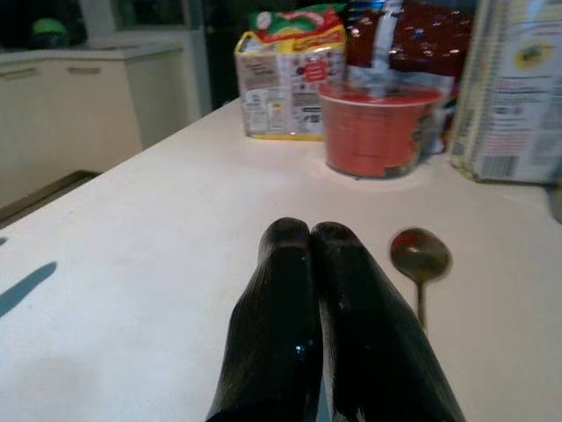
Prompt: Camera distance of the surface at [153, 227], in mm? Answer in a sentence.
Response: The estimated depth of the surface at [153, 227] from the camera is 303 mm.

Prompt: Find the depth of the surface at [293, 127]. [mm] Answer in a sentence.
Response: The camera sees the surface at [293, 127] at a depth of 484 mm.

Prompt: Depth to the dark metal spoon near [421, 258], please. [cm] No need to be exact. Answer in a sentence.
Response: In camera coordinates, the dark metal spoon near [421, 258] has a depth of 25 cm.

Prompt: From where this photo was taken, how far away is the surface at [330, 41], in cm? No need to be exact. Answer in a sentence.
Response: The distance between the lens and the surface at [330, 41] is 43 cm.

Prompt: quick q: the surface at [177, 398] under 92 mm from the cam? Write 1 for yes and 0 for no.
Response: 0

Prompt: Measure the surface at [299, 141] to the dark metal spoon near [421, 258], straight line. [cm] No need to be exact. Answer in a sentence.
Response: The distance of the surface at [299, 141] from the dark metal spoon near [421, 258] is about 28 cm.

